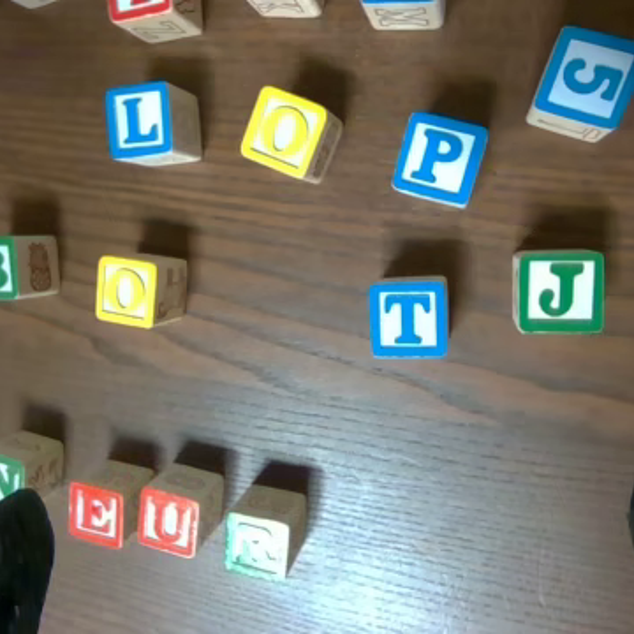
Left/right offset of the small wooden cube at [20, 464] with respect to the end effector? No need to be exact. Answer: left by 15 cm
Give the vertical distance between the gripper's pointing direction and the yellow cube at [294, 132] in the hand-mounted camera view. No need to be exact. Answer: up by 4 cm
How far is the red-lettered cube at [106, 493] from where the fingertips are? No need to be exact. Answer: roughly 22 cm
Which way to the yellow cube at [294, 132] from the tool tip, left or right? Answer: left
Is the yellow block at [125, 275] located at the right of the gripper, in this picture? Answer: nope
